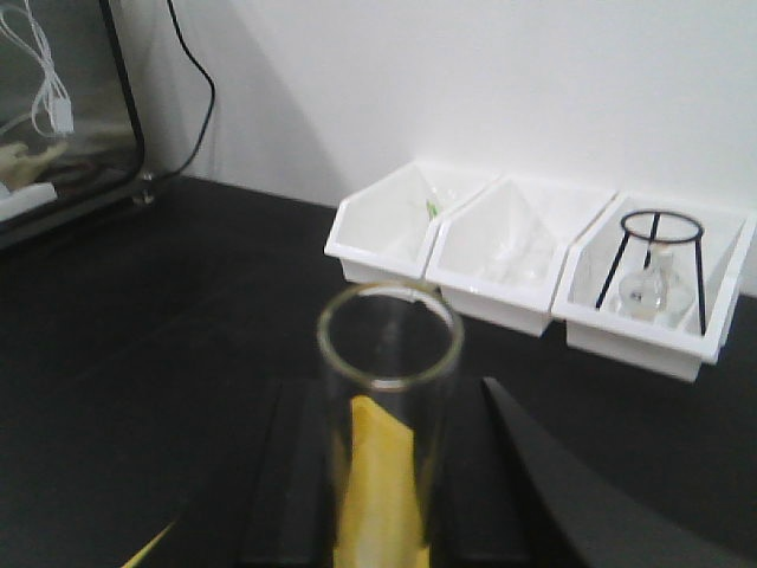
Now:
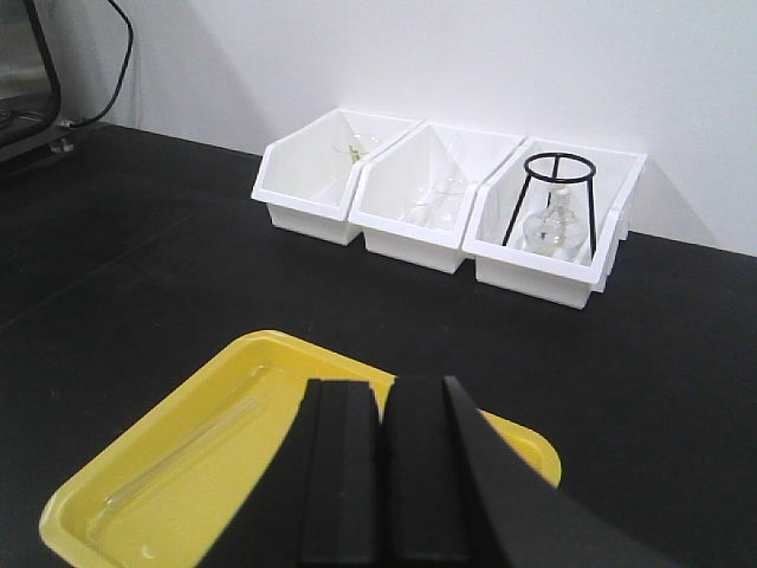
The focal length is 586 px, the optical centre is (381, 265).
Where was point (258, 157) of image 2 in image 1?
[332, 211]
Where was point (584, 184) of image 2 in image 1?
[691, 245]
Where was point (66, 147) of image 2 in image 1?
[147, 199]
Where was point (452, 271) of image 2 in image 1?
[539, 334]
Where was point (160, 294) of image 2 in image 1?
[231, 349]
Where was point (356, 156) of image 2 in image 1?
[433, 211]
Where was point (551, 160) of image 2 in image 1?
[650, 218]
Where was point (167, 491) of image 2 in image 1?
out of view
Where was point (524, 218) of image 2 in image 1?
[619, 279]
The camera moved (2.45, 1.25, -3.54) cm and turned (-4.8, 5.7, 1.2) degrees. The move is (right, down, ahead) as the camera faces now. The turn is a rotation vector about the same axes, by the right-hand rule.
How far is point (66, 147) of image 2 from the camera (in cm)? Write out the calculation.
In image 1: (147, 199)
Lens distortion: small
Corrected for the turn = (147, 199) rotated by (4.8, -5.7, -1.2) degrees = (71, 150)
Parallax in x = 71 - 66 = 5 px, too small to triangulate
Estimated depth ≈ 111.2 cm
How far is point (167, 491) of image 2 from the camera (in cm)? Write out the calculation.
In image 1: out of view, so can't triangulate
Estimated depth ≈ 48.1 cm
